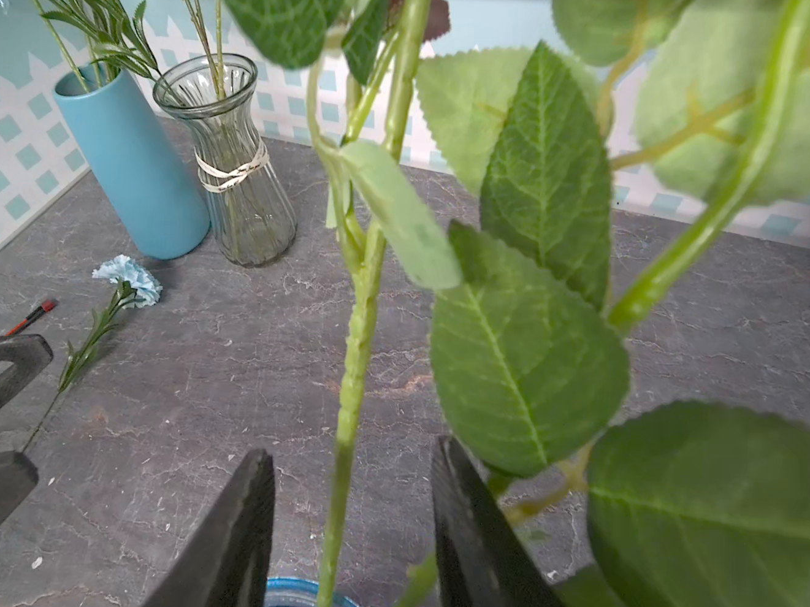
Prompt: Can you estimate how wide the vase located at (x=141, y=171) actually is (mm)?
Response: ~85mm

